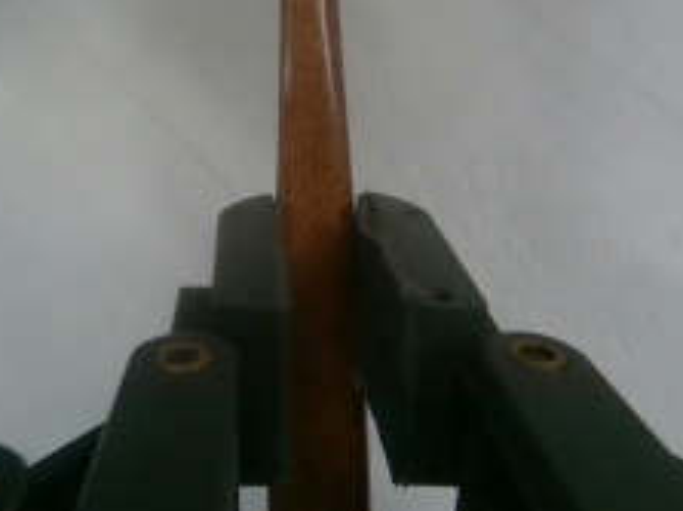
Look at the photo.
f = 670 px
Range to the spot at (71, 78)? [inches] 7.2 inches.
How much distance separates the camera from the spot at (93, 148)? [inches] 7.1 inches.
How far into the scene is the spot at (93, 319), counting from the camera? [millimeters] 171 millimeters.
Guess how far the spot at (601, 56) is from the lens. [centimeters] 18.1 centimeters.
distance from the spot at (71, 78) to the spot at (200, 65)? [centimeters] 3.9 centimeters.
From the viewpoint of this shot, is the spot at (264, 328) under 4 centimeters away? Nope.
